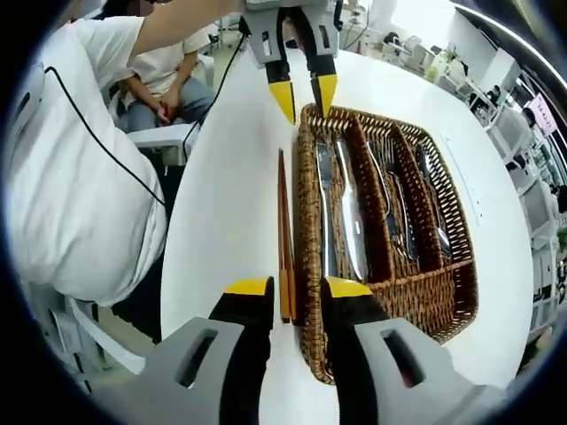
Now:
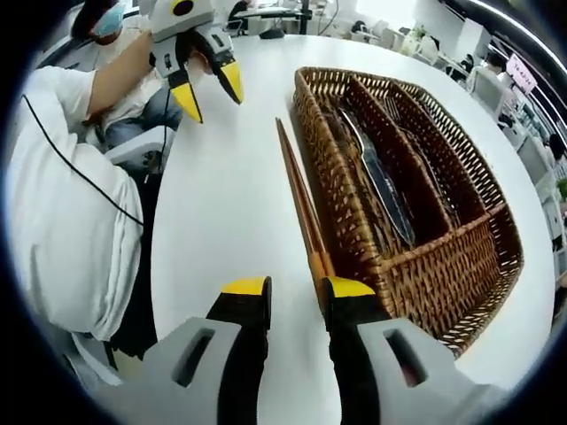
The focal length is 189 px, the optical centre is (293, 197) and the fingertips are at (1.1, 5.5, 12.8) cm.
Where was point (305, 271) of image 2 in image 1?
[275, 282]
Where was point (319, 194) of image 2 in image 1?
[299, 224]
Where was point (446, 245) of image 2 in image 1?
[398, 286]
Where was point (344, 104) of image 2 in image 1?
[344, 140]
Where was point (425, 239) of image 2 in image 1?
[375, 278]
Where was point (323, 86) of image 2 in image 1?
[328, 121]
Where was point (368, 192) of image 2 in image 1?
[338, 229]
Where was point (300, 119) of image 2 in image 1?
[299, 155]
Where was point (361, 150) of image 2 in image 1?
[344, 191]
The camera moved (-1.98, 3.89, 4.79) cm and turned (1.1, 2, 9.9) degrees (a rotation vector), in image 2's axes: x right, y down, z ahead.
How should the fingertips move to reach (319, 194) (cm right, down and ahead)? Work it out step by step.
Same point in image 1: (299, 224)
Lens distortion: small
With the camera's turn undone = (299, 224) rotated by (-1.1, -2, -9.9) degrees = (297, 227)
Parallax in y = 227 - 194 = 33 px
Pixels from centre = 227 - 197 = 30 px
Depth = (focal length * move down - pixels from centre * move ahead) / parallax = (189 * 3.89 - 30 * 4.79) / 33 = (735.21 - 143.7) / 33 = 591.51 / 33 = 17.9 cm
Right of the camera = (x - centre x) * depth / focal length = (319 - 293) * 17.9 / 189 = 2.5 cm
Down from the camera = (y - centre y) * depth / focal length = (194 - 197) * 17.9 / 189 = -0.3 cm
From the fingertips = (right, down, depth) - fingertips = (2.5, -0.3, 17.9) - (1.1, 5.5, 12.8) = (1.4, -5.8, 5.1) cm
Between the fingers? no
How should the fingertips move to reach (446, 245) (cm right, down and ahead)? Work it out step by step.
Same point in image 1: (398, 286)
Lens distortion: too large to triangulate
Estimated depth ≈ 14.3 cm
Right of the camera ≈ 16.0 cm
Down from the camera ≈ 5.1 cm
From the fingertips = (right, down, depth) - fingertips = (16.0, 5.1, 14.3) - (1.1, 5.5, 12.8) = (14.9, -0.4, 1.5) cm
Between the fingers? no
